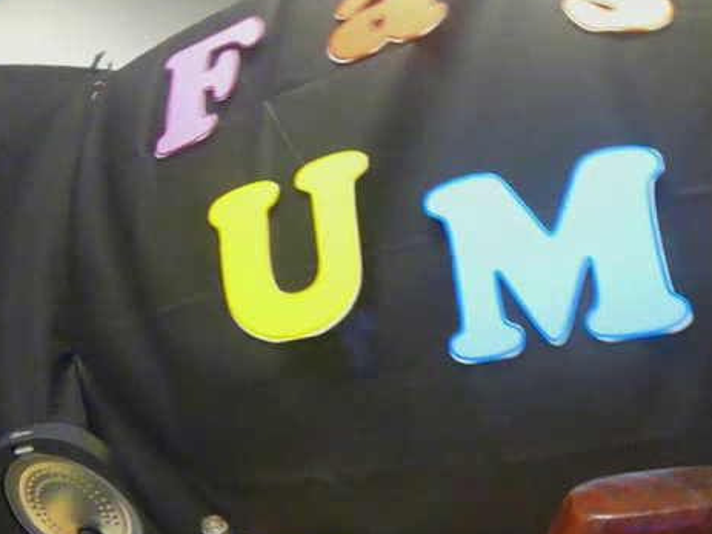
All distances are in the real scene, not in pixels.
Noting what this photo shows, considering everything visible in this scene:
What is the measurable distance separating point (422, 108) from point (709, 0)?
601 millimetres

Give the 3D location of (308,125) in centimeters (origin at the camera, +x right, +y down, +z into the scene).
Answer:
(-11.8, -31.4, 96.0)

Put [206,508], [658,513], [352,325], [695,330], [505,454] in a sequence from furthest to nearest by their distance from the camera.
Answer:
[206,508] → [352,325] → [505,454] → [695,330] → [658,513]

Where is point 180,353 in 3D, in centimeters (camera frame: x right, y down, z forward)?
(-41.3, 18.7, 106.4)

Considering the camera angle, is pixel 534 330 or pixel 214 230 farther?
pixel 214 230

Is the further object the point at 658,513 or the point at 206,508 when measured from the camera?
the point at 206,508

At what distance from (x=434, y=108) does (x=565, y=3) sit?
0.346 metres

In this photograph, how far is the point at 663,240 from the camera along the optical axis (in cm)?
63.8

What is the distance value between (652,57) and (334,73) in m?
0.599

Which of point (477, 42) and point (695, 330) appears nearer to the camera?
point (695, 330)

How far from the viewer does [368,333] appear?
0.842m

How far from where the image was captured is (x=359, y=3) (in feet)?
3.170

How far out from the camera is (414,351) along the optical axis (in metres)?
0.801

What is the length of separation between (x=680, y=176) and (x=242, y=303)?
820mm

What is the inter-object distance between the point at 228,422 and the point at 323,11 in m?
1.010

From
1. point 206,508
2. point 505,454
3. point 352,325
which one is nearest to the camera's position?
point 505,454

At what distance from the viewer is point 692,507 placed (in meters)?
0.047

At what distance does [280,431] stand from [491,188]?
634 millimetres

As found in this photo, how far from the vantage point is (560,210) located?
71.5 centimetres

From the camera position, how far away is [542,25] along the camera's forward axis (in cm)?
78.1

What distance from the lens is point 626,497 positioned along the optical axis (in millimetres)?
53

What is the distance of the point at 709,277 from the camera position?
23.57 inches

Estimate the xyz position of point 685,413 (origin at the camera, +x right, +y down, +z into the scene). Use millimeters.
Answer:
(482, 245, 588)
